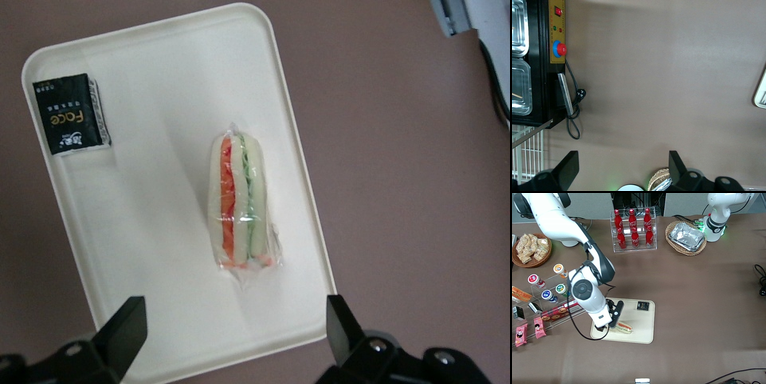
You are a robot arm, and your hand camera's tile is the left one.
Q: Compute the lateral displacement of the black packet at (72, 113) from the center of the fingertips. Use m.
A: left 0.17 m
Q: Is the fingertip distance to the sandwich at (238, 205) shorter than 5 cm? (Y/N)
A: N
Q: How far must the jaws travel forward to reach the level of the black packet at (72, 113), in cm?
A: 16 cm
